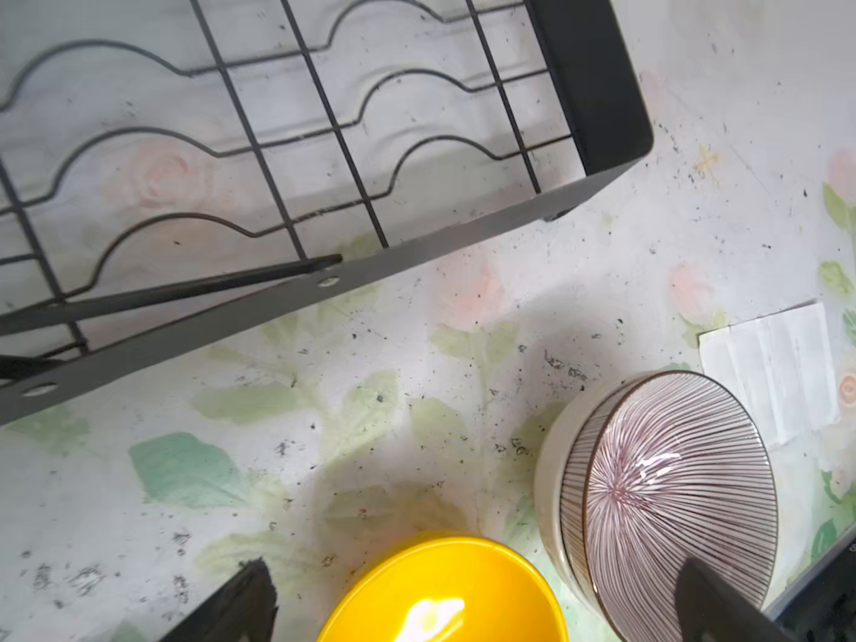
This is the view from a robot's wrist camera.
Do I correct left or right to get aligned with the dish rack at (176, 166)?
left

Report the distance the dish rack at (176, 166) lies ahead of the fingertips along the gripper's heading. [inches]
6 in

